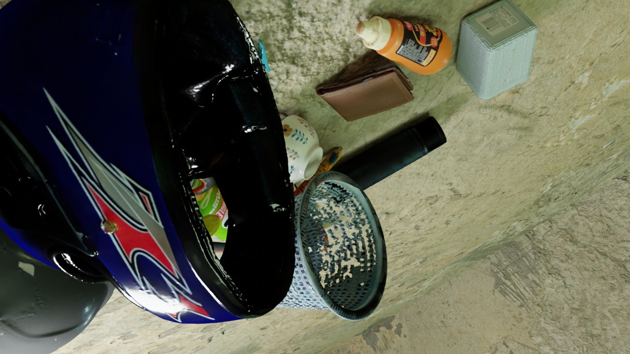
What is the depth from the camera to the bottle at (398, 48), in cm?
61.3
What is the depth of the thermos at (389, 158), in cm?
89.1
